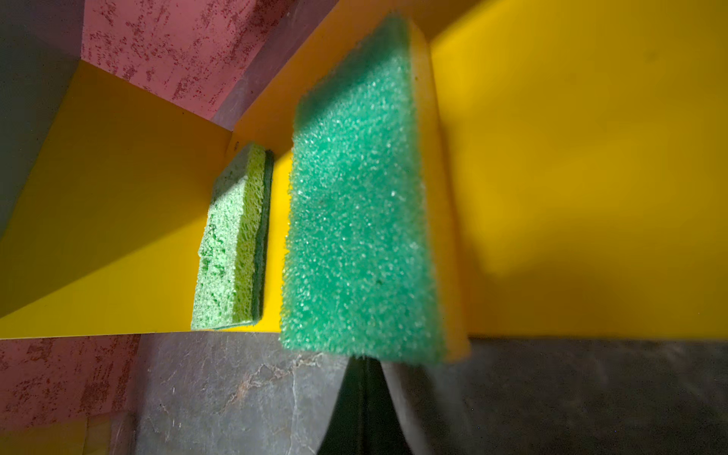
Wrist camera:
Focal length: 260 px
For this photo, is the surface at [196, 394] or the surface at [468, 17] closer to the camera? Answer: the surface at [468, 17]
Find the distance between the surface at [308, 267] and the camera. Answer: Its depth is about 10.0 centimetres.
closer to camera: the surface at [377, 262] or the surface at [120, 345]? Answer: The surface at [377, 262] is nearer.
How far off is the surface at [308, 267] from the surface at [196, 394]? Answer: Approximately 21.4 centimetres.
Give me the range from the camera to the surface at [450, 207]. Answer: Approximately 8.6 centimetres.
I'd like to know the distance between the surface at [450, 207] and the surface at [468, 17]. Answer: Roughly 7.2 centimetres.
I want to know how far the surface at [120, 345] is from the surface at [377, 262]. Answer: Close to 61.1 centimetres.
21 centimetres — is the surface at [477, 141] closer than that to the camera? Return a boolean. Answer: True
